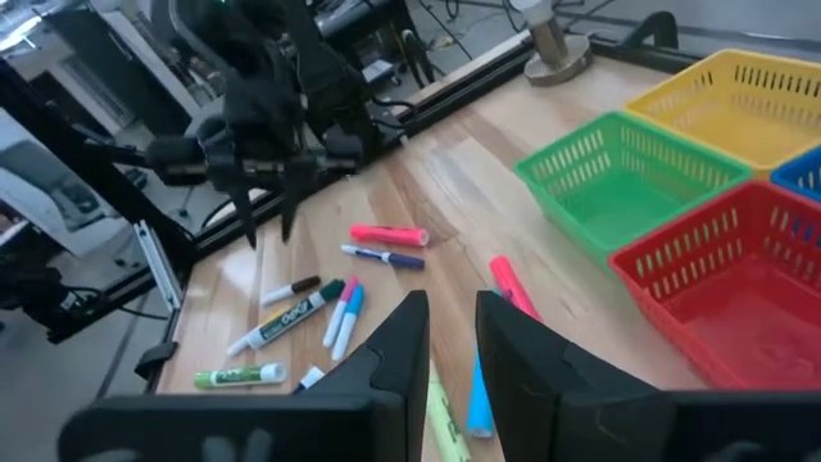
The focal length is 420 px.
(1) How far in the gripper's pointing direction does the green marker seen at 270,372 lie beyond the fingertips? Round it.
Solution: I'd say 23 cm.
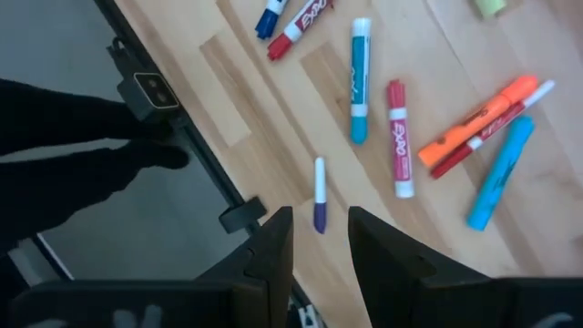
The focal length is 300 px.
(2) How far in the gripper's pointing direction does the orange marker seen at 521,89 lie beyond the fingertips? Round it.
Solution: I'd say 18 cm.
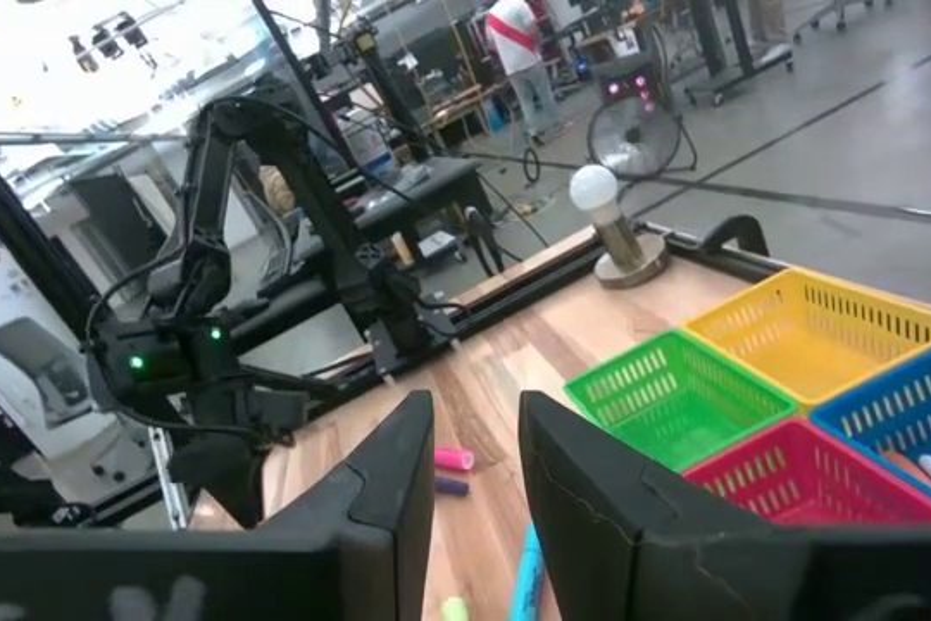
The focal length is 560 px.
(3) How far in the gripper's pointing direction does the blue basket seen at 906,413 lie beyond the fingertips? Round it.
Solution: I'd say 21 cm.
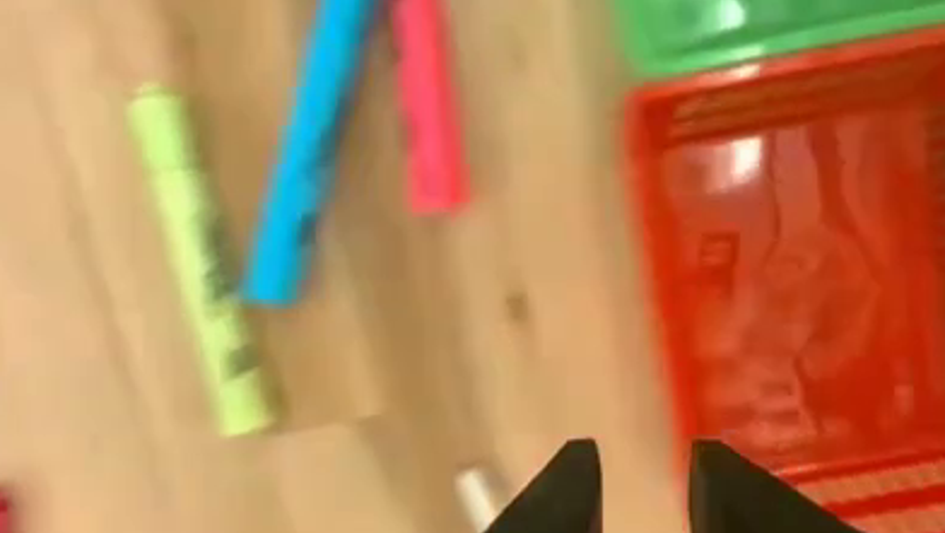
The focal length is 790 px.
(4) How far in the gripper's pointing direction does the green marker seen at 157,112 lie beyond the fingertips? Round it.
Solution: I'd say 17 cm.
